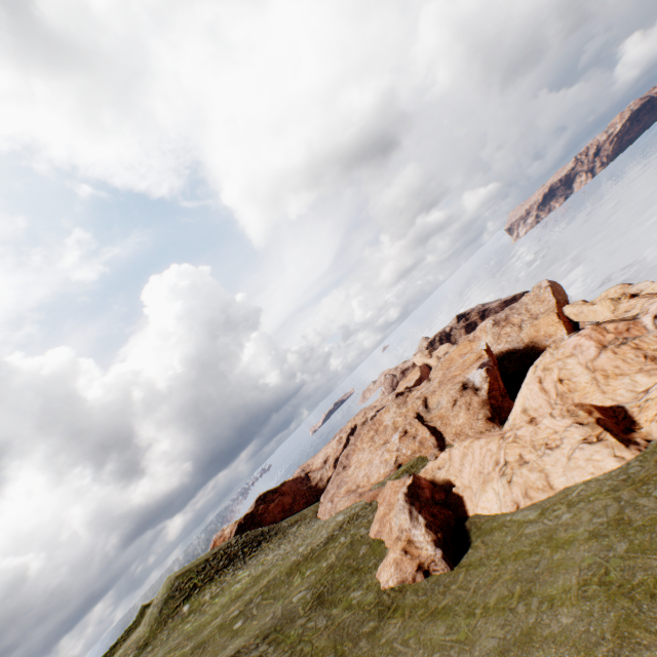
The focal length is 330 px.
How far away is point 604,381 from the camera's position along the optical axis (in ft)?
74.9

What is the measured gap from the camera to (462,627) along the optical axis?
12617 mm

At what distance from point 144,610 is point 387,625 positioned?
67455 millimetres

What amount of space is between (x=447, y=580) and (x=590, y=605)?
8.97 meters

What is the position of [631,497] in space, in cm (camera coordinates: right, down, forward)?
(1188, 661, 1287)

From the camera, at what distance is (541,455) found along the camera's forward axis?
64.8 ft

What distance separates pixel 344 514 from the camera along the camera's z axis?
36.8 meters

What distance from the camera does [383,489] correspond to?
36.9 metres

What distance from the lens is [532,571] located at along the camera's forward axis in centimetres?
1288

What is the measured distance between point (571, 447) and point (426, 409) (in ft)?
105

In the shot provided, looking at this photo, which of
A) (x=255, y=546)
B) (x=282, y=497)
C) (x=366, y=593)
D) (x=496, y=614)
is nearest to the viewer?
(x=496, y=614)

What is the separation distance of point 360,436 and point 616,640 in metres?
62.7

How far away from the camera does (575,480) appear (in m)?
17.2

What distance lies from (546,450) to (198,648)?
29.2m

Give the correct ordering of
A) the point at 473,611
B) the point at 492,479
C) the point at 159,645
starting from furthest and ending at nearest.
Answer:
the point at 159,645
the point at 492,479
the point at 473,611

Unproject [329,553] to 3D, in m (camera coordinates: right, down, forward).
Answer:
(0.05, 19.81, 28.88)

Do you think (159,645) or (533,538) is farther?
(159,645)

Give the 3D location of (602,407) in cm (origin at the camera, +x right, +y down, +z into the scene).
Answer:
(1617, 464, 1942)

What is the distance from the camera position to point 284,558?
3531cm

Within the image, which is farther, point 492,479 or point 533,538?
point 492,479

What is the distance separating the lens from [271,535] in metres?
48.8

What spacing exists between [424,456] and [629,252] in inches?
2550
